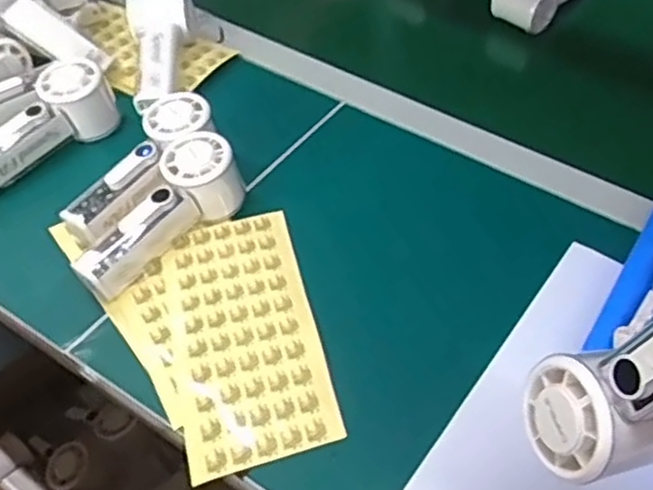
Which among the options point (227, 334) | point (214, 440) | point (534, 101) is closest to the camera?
point (214, 440)

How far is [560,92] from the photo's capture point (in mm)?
825

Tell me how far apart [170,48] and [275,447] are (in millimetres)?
438

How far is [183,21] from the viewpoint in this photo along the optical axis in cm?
74.3

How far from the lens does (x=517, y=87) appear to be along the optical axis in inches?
32.72

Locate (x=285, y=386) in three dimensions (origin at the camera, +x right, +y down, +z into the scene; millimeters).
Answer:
(-28, 102, 505)

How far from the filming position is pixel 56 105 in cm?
66.0

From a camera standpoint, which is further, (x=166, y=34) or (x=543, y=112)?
(x=543, y=112)

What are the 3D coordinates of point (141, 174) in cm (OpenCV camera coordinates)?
(-15.3, -6.0, 60.4)

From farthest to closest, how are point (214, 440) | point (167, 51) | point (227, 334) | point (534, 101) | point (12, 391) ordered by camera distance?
1. point (12, 391)
2. point (534, 101)
3. point (167, 51)
4. point (227, 334)
5. point (214, 440)

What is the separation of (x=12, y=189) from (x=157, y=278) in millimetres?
194

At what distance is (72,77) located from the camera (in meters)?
0.666

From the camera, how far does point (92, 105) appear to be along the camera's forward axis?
0.678 meters

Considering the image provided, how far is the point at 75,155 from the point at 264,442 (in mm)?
368

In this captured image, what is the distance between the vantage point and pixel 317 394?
19.63 inches

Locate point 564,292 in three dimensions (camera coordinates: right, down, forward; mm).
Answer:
(191, 38, 531)

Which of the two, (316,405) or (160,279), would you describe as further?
(160,279)

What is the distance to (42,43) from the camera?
730 millimetres

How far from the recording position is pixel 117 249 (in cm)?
56.0

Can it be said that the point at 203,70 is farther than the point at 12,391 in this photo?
No

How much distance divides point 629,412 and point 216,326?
0.333 m

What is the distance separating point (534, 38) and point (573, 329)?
440 mm

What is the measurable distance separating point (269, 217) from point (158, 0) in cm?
29.5
